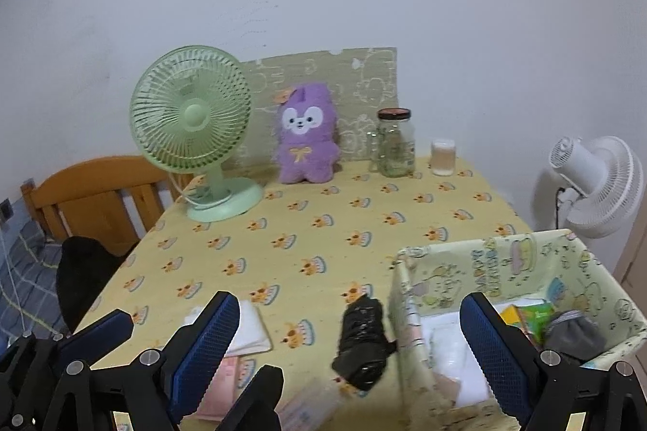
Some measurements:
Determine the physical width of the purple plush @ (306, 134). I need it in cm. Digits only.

12.2

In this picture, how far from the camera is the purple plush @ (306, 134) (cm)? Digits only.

60.2

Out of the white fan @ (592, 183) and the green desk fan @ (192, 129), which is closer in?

green desk fan

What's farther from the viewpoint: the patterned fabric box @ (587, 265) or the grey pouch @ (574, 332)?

patterned fabric box

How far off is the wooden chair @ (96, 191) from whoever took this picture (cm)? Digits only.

71.1

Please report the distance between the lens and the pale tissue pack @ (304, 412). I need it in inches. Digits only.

7.9

